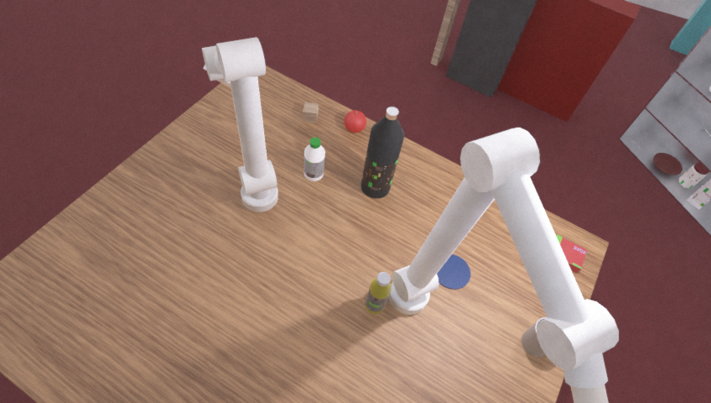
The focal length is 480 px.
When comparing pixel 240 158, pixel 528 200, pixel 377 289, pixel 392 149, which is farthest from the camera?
pixel 240 158

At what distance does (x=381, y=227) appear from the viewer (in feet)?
4.381

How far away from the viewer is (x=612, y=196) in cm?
233.4

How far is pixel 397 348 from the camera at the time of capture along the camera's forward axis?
1.147m

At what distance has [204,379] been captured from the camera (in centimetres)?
106.3

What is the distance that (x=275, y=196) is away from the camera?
4.327 feet

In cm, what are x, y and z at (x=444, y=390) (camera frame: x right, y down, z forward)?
(20.7, 43.8, 110.1)

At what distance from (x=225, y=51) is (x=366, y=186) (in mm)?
565

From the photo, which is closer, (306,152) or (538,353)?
(538,353)

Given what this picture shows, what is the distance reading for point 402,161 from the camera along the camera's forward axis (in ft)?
4.861

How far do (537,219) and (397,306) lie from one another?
0.575 meters

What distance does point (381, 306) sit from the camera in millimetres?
1151

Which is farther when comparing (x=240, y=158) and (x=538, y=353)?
(x=240, y=158)

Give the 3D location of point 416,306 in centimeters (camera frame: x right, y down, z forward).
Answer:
(15.0, 26.0, 117.4)

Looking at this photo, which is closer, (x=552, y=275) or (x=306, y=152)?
(x=552, y=275)

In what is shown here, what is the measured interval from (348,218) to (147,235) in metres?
0.537

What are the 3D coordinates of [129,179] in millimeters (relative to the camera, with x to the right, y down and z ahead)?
(-638, -63, 1342)

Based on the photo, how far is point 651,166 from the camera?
246.7 centimetres

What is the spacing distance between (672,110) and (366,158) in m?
1.929

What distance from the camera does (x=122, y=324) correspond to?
111.2 centimetres

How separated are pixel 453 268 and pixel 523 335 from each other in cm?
23.9

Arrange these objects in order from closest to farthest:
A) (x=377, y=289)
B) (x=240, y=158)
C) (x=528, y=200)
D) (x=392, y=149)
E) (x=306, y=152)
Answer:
(x=528, y=200)
(x=377, y=289)
(x=392, y=149)
(x=306, y=152)
(x=240, y=158)

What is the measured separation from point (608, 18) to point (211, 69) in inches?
73.12
